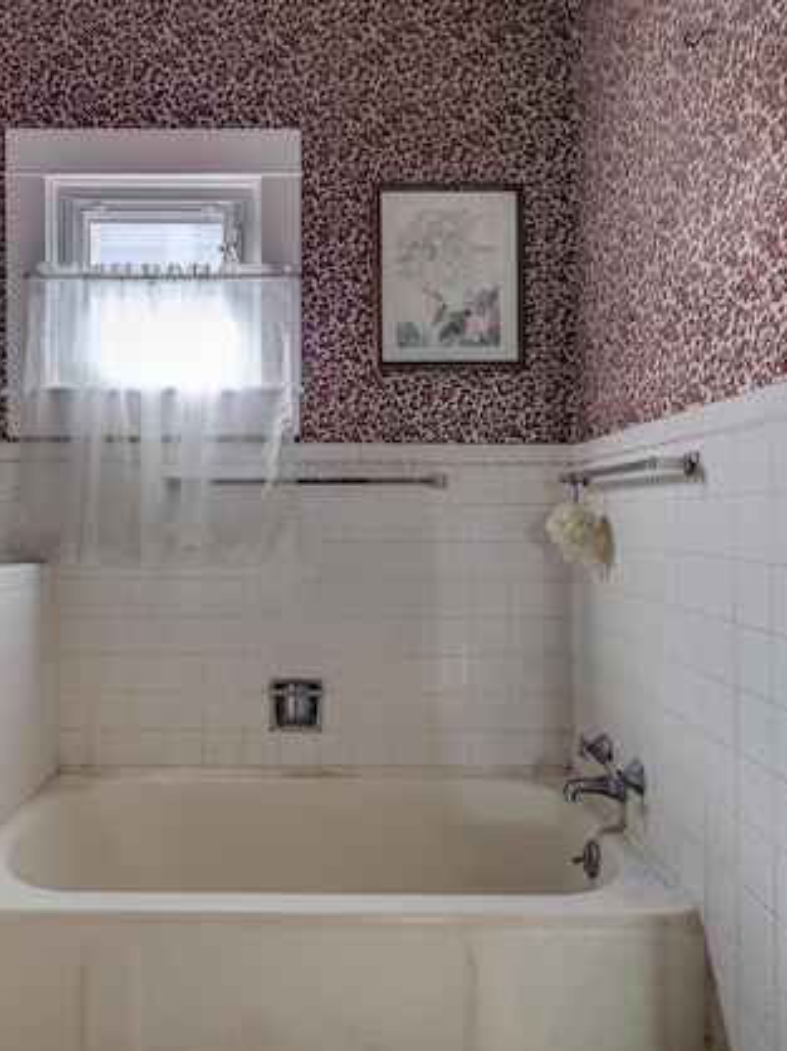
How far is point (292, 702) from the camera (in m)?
2.559
